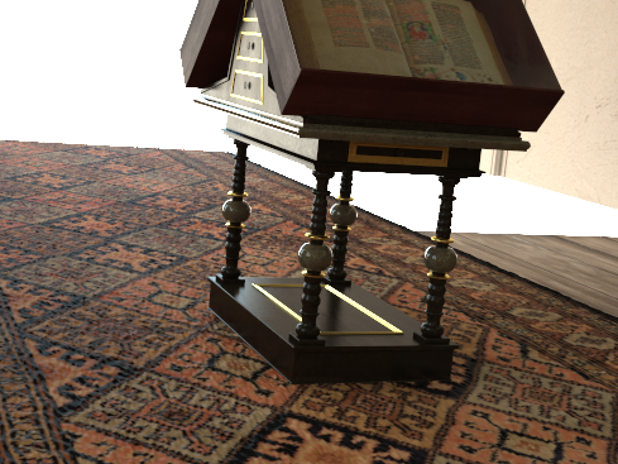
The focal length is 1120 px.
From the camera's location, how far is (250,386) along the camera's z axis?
493 centimetres

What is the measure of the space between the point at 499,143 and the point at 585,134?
8.45 m

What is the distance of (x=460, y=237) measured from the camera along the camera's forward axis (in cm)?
959

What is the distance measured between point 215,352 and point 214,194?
522cm

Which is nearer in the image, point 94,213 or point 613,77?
point 94,213

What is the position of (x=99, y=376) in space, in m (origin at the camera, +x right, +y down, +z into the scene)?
(-0.91, 0.62, 4.86)

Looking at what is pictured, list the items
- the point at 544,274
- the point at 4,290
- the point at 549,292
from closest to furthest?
the point at 4,290, the point at 549,292, the point at 544,274

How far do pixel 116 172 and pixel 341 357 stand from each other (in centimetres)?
670

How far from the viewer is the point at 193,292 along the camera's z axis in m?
6.53

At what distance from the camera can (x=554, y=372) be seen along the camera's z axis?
221 inches

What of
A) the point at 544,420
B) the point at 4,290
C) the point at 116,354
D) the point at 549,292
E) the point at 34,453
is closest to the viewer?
the point at 34,453

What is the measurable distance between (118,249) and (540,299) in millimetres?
2813

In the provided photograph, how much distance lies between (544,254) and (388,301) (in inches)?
107

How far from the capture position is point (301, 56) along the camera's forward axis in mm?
4495

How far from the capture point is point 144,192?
10.2 m

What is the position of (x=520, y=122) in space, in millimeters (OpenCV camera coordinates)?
(946, -493, 5009)

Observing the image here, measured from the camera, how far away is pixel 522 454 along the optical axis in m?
4.43

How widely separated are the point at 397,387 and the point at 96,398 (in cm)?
138

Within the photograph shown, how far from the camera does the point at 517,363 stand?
5710mm

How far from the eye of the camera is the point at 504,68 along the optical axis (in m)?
4.87

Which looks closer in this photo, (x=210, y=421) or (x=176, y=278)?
(x=210, y=421)

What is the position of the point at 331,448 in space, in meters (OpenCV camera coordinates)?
(0.09, 0.82, 4.29)
